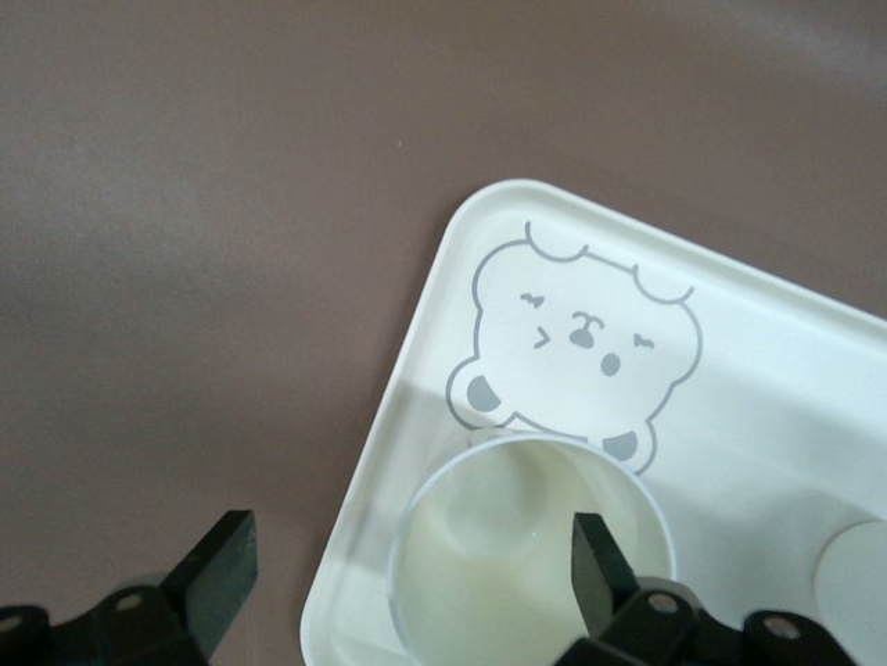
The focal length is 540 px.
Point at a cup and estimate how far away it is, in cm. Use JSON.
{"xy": [514, 555], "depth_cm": 21.7}
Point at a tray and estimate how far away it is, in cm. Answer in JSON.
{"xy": [776, 362], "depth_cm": 23.3}
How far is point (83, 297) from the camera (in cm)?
21.6
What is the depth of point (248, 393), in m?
0.219
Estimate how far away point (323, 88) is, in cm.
22.6
